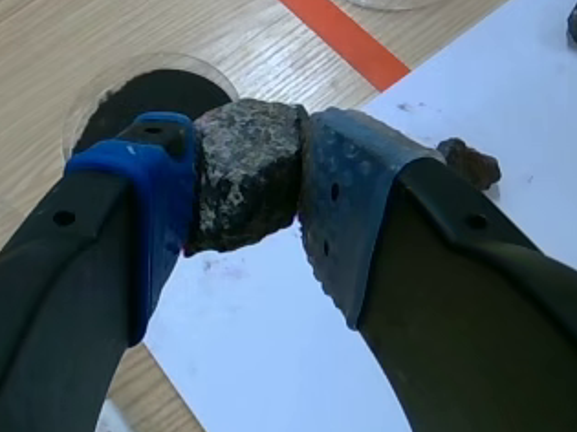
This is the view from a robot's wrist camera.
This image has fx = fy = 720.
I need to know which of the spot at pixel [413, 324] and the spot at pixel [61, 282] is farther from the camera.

spot at pixel [413, 324]

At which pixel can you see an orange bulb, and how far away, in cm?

not in this picture

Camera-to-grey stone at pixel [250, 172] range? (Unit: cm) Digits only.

14.1

